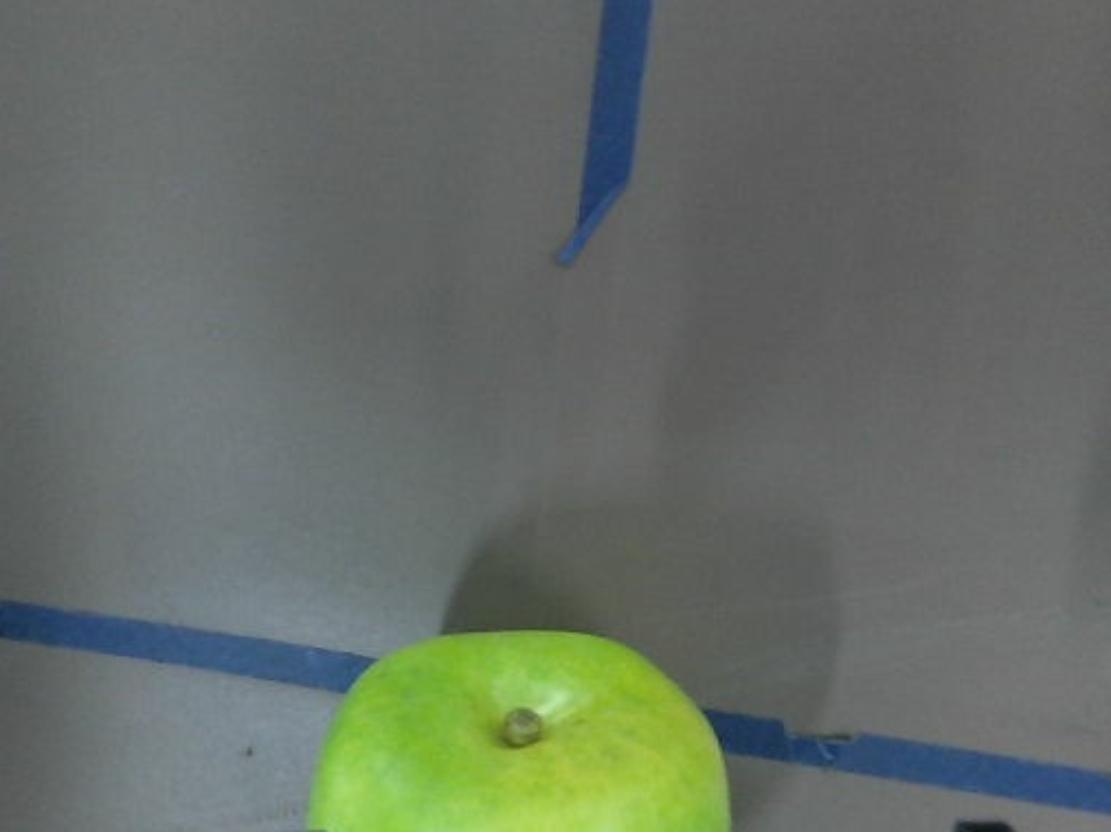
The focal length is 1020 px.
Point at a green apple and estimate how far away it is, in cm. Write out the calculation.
Location: (519, 800)
Endpoints: (310, 819), (727, 819)
Size in the image = 727 - 310 = 417 px
Physical size ≈ 7.4 cm
Depth = focal length × physical size / size in the image = 1020 × 7.4 / 417 = 18.1 cm
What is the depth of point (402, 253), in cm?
21.9
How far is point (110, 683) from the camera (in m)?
0.248
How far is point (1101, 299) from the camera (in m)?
0.202
